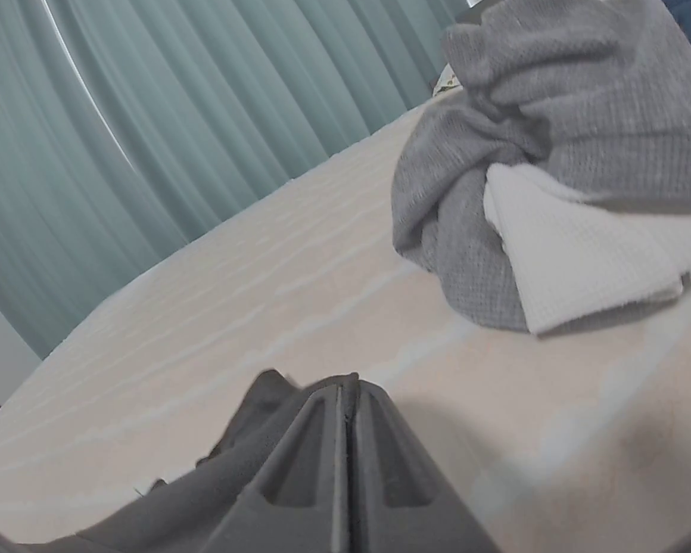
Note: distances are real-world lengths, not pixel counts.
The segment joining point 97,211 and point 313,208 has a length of 140.7 cm.
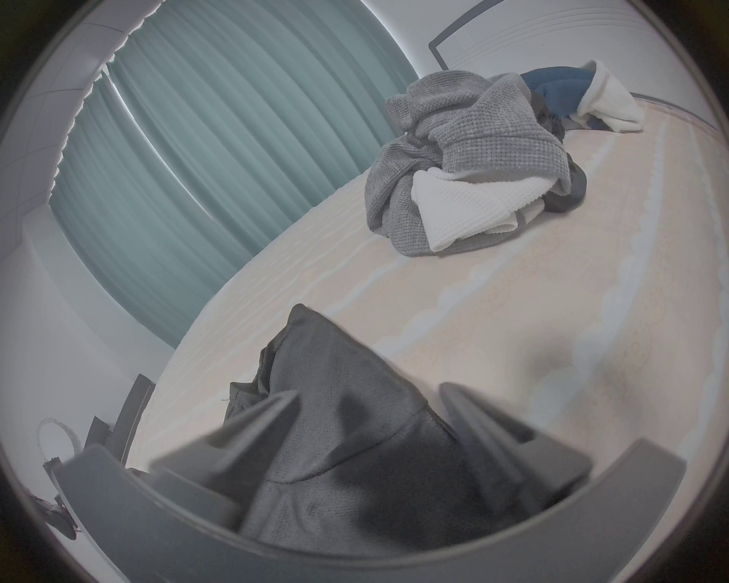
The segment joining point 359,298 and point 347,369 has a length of 7.4 cm.
